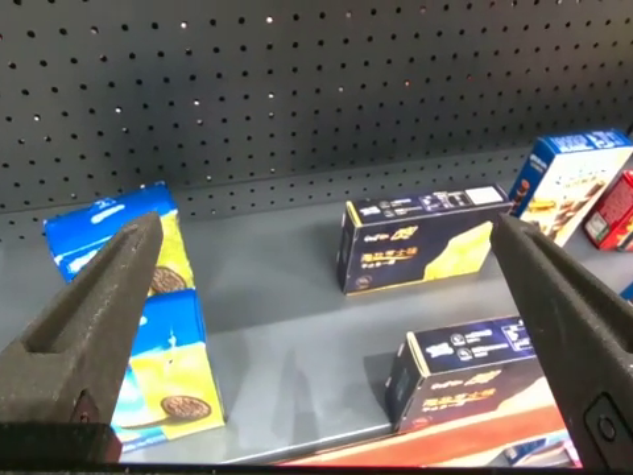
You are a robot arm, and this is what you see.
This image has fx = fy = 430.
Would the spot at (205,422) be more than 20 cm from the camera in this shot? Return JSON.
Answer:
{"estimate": true}
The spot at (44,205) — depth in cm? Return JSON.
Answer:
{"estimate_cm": 45.5}
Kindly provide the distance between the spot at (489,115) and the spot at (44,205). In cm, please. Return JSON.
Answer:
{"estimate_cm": 52.1}
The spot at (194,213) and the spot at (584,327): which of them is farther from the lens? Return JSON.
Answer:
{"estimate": "spot at (194,213)"}
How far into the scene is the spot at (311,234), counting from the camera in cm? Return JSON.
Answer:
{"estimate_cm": 52.4}
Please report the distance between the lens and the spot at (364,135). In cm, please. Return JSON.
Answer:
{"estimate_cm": 49.9}
